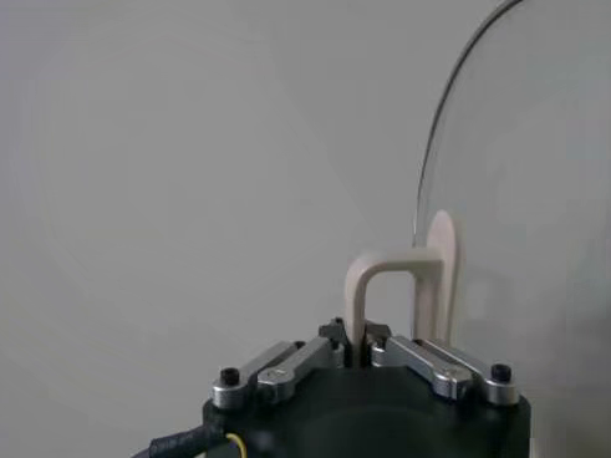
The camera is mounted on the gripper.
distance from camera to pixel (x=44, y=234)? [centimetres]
Roughly 78.1 centimeters.

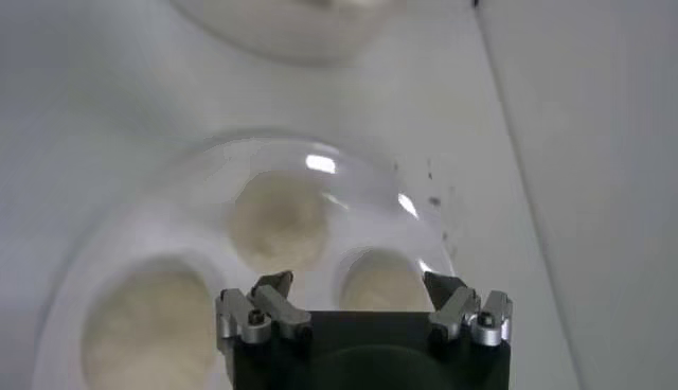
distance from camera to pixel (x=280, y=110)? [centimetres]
Roughly 32.3 centimeters.

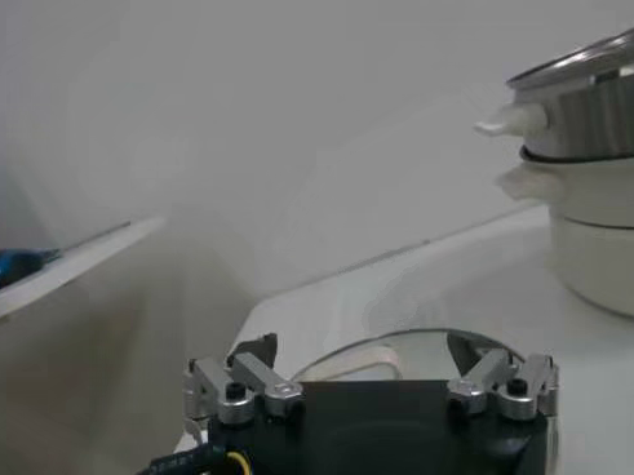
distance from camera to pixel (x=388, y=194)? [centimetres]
Roughly 70.6 centimeters.

